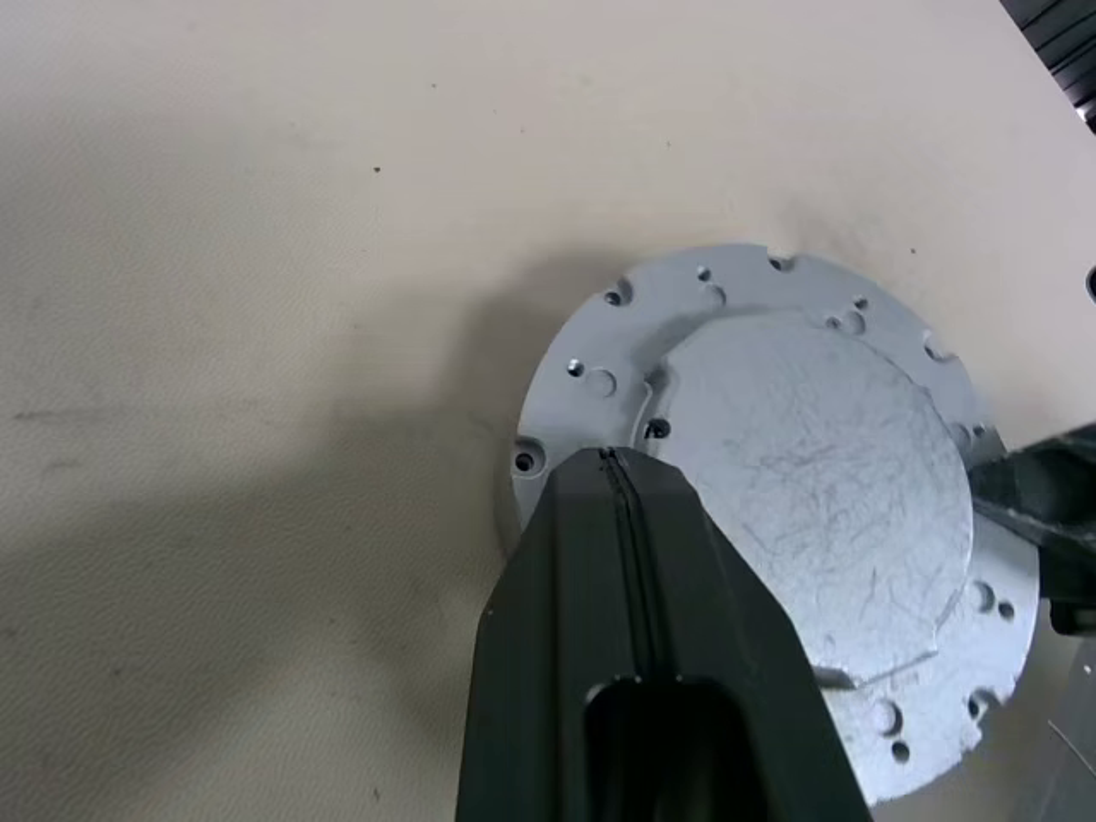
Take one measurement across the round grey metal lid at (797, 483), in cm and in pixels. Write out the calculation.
True size ~ 9.7 cm
Edges: (579, 310), (1023, 662)
Apparent size = sqrt((1023 - 579)**2 + (662 - 310)**2) = 567 px
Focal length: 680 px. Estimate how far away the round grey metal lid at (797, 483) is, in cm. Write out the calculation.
Distance from the camera = focal length * true size / apparent size = 680 * 9.7 / 567 = 11.6 cm
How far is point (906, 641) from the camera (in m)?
0.107
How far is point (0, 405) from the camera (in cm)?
10.2
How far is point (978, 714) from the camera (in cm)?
10.7
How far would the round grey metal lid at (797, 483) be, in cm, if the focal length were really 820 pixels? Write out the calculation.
Distance from the camera = focal length * true size / apparent size = 820 * 9.7 / 567 = 14.0 cm
